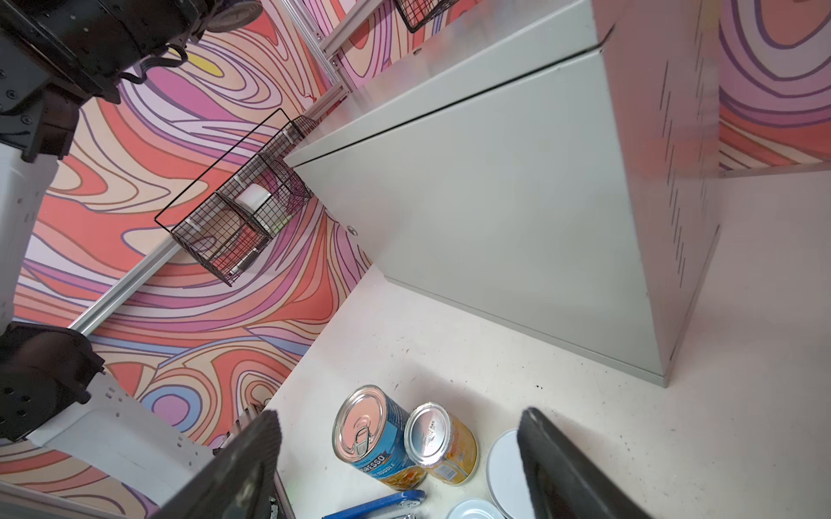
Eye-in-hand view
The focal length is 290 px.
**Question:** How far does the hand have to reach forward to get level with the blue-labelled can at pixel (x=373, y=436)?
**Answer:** Approximately 15.4 cm.

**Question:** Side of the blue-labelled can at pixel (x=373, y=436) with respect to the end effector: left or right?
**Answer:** Confirmed: left.

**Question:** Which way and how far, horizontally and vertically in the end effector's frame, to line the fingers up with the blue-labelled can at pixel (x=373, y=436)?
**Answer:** Move the gripper 2.6 cm to the left and 23.7 cm down.

